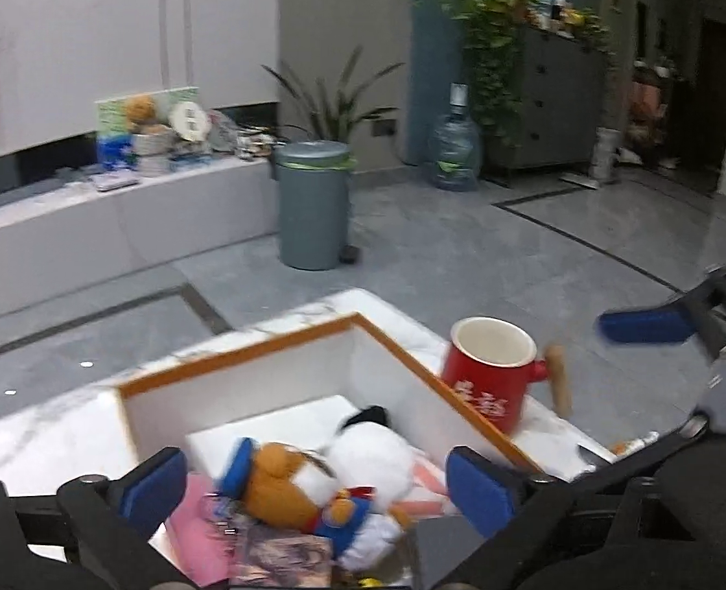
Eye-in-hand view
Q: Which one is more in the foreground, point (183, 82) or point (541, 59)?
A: point (183, 82)
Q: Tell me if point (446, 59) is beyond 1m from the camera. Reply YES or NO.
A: YES
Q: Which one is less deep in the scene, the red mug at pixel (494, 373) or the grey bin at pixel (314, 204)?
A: red mug
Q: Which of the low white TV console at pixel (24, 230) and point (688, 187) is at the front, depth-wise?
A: low white TV console at pixel (24, 230)
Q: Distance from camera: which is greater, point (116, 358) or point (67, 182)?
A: point (67, 182)
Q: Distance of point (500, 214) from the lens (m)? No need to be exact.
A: 2.2
